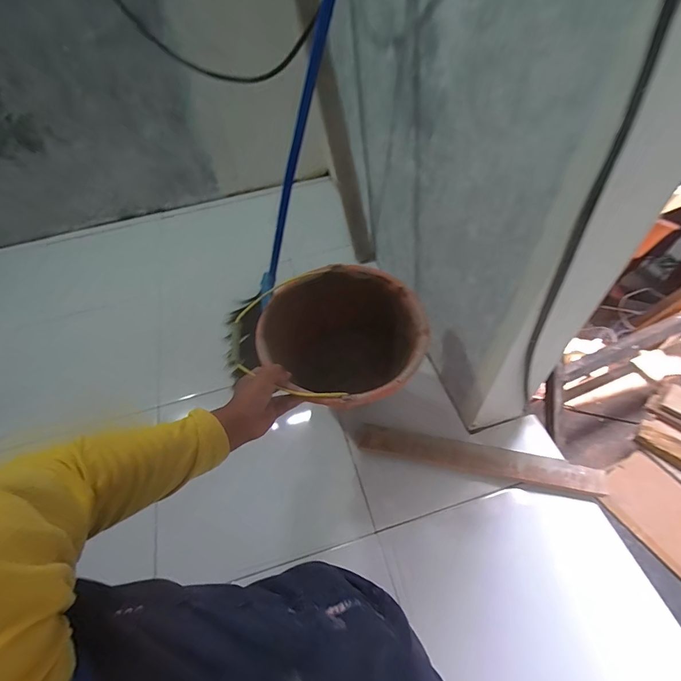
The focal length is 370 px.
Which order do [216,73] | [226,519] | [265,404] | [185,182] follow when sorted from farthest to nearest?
[185,182] > [216,73] > [226,519] > [265,404]

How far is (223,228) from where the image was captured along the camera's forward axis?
1.50m

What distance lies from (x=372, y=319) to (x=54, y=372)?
1.40 m

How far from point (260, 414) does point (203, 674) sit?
13.66 inches

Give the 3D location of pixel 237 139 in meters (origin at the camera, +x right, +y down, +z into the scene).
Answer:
(-0.375, -0.734, 1.340)

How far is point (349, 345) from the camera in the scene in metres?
0.80

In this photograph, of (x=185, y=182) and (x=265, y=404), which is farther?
(x=185, y=182)

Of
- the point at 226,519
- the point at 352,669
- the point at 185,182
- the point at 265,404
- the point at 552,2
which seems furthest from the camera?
the point at 185,182

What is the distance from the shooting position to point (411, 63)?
0.60 metres

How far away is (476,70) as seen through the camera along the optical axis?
1.480ft

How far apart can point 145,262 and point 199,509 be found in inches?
45.33

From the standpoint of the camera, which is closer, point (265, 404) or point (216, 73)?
point (265, 404)

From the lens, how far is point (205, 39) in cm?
108.5

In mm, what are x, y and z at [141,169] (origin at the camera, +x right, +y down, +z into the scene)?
(-675, -578, 1246)

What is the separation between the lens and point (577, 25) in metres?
0.31

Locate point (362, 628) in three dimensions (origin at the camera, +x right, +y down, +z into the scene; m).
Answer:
(0.014, 0.187, 0.238)

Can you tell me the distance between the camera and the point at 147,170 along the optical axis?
1259 mm

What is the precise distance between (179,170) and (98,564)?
4.066 feet

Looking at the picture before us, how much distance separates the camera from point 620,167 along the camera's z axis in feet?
1.05

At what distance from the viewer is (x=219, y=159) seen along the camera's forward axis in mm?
1370

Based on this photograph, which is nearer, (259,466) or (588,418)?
(259,466)

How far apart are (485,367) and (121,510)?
55.6 centimetres

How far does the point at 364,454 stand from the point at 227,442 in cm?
34.2
